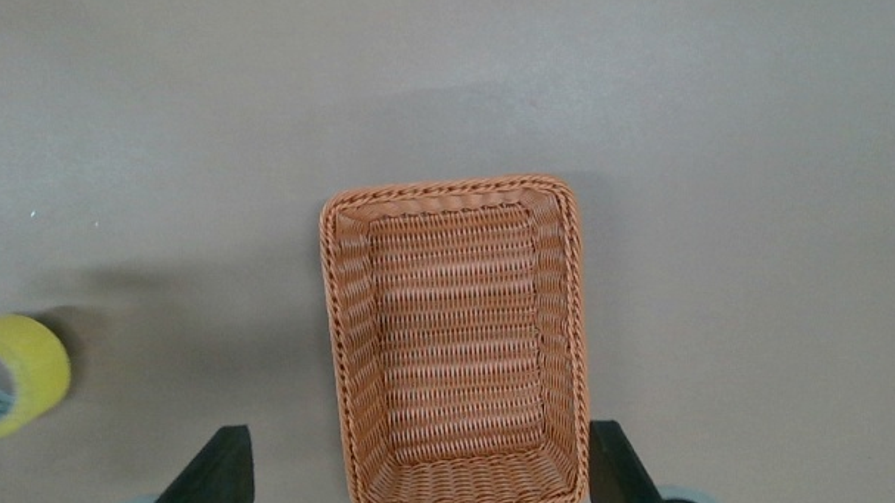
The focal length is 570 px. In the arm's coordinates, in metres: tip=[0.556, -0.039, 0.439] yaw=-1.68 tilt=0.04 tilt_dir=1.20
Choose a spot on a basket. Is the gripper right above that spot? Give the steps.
Basket: pixel (453, 275)
Spot straight below the gripper: (459, 238)
Offset right in the image: about -0.007 m
Offset up in the image: about -0.039 m
Image right, in the arm's axes = (cos(yaw), sin(yaw)) = (cos(-1.68), sin(-1.68)) = (-0.109, -0.994)
Image up, in the arm's axes = (-sin(yaw), cos(yaw)) = (0.994, -0.109)
Move = offset right * image right + offset up * image up = -0.007 * (-0.109, -0.994) + (-0.039) * (0.994, -0.109) = (-0.038, 0.011) m
Target = tip + move = (0.556, -0.039) + (-0.038, 0.011) = (0.518, -0.028) m
Distance to move = sqrt((-0.038)^2 + 0.011^2) = 0.040 m
Lined up (within 0.02 m)? 0.040 >= 0.02, so no
